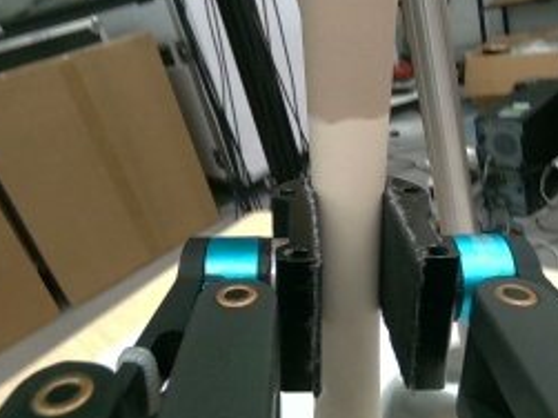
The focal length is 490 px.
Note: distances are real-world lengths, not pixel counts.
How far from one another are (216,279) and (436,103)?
0.552 ft

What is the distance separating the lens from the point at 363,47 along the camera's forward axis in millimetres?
78

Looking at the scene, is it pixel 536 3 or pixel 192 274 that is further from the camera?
pixel 536 3

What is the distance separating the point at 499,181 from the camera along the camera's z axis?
5.314 ft

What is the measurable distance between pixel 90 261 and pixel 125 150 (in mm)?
461

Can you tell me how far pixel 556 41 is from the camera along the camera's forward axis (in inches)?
92.84

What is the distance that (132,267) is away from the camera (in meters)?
2.05

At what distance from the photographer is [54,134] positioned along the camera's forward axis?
1.76m

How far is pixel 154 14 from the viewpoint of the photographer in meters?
2.09

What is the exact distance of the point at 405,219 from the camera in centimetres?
8.3

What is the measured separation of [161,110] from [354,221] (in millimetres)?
2038

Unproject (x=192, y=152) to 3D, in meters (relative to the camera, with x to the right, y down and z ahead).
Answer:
(-0.380, -0.251, 2.147)

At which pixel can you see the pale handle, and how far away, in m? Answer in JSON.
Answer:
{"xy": [347, 303], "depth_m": 0.095}

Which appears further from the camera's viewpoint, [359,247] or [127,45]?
[127,45]

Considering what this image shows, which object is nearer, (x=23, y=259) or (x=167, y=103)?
(x=23, y=259)

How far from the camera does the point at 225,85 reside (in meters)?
1.46

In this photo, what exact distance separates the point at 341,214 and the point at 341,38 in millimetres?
31

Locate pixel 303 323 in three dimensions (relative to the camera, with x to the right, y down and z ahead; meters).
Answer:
(0.004, 0.018, 0.076)
